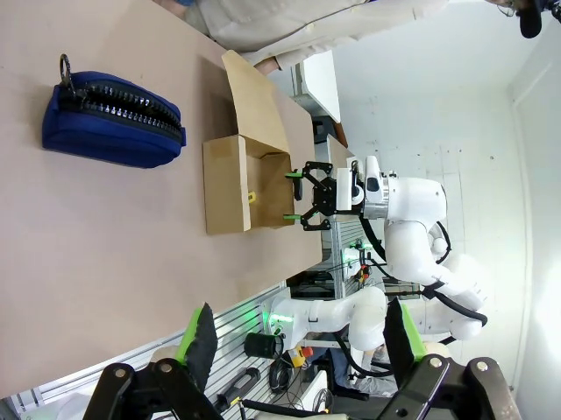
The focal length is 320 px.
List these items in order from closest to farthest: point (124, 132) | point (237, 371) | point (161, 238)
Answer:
point (124, 132) → point (161, 238) → point (237, 371)

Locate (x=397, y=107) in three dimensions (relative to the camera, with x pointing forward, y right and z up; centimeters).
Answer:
(326.5, 131.2, 121.0)

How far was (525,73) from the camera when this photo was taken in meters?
2.131

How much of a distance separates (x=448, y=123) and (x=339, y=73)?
136.6 centimetres

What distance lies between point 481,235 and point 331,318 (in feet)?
9.408

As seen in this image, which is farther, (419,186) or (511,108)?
(511,108)

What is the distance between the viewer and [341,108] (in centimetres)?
353.0

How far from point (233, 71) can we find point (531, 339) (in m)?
3.978

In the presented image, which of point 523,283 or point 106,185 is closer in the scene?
point 106,185

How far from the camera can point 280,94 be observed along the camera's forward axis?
0.987 meters

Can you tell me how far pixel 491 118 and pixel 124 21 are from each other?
3600 millimetres

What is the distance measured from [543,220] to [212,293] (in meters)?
3.277

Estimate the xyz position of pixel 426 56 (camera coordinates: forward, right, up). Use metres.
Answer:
(2.293, 1.252, 1.363)

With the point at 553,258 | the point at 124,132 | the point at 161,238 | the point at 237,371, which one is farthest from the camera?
the point at 553,258

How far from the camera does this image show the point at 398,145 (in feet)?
10.924

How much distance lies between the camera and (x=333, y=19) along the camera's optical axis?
2.080ft

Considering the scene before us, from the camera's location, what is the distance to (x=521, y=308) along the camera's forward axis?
281.4 cm

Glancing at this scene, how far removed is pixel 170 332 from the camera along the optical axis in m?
0.484

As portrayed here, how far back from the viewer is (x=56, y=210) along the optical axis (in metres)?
0.323

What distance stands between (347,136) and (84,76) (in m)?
3.491

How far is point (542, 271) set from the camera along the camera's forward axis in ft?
7.968

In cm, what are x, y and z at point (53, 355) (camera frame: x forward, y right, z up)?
(29.0, -27.8, -17.3)

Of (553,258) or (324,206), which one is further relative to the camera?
(553,258)
